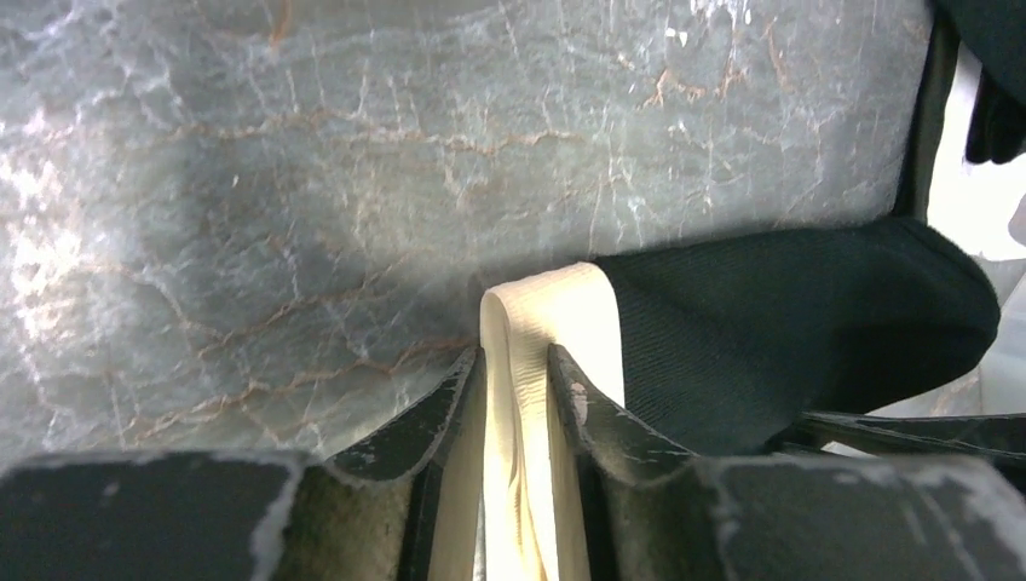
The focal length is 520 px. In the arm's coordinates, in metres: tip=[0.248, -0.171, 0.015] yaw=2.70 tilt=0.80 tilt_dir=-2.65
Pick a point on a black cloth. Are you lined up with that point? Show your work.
Black cloth: pixel (782, 323)
Spot straight below the gripper: (514, 357)
Offset right in the image ≈ 0.116 m
Offset up in the image ≈ -0.008 m (as if seen from straight overhead; perspective puts the point's pixel above the landing spot)
Image right, in the arm's axes = (cos(yaw), sin(yaw)) = (cos(2.70), sin(2.70)) = (-0.904, 0.427)
Image up, in the arm's axes = (-sin(yaw), cos(yaw)) = (-0.427, -0.904)
Move = offset right · image right + offset up · image up = 0.116 · (-0.904, 0.427) + (-0.008) · (-0.427, -0.904) = (-0.101, 0.057) m
Target = tip + move = (0.248, -0.171) + (-0.101, 0.057) = (0.147, -0.114) m
Distance to move = √((-0.101)² + 0.057²) = 0.116 m
Lined up (within 0.02 m)? 0.116 ≥ 0.02, so no
